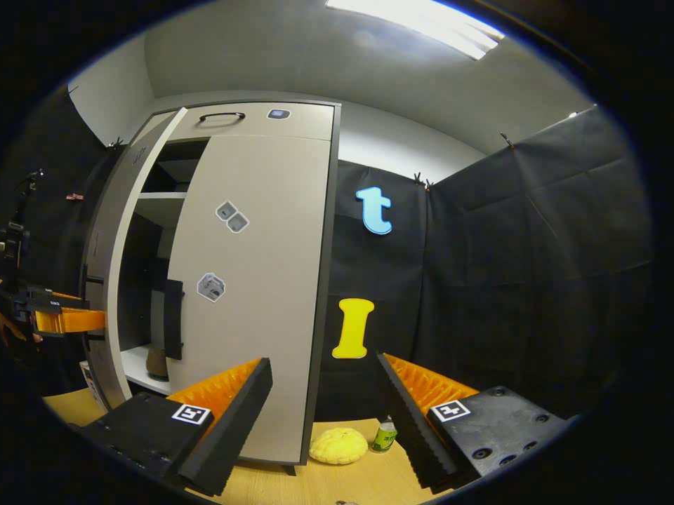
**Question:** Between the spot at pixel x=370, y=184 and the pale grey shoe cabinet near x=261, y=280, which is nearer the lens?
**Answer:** The pale grey shoe cabinet near x=261, y=280.

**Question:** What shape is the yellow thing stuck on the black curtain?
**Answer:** A capital letter I

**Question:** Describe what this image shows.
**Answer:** A wrist camera view past two black and orange gripper fingers shows a tall pale cabinet with one door ajar, black curtains with letter shapes on them, and a wooden surface with a fluffy yellow item and a green can-like container.

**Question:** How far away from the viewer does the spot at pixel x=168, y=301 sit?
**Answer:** ~25.3 cm.

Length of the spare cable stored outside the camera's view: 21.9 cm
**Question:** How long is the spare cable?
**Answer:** 21.9 cm

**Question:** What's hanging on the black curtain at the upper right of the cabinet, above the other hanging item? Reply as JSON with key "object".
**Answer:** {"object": "blue letter t"}

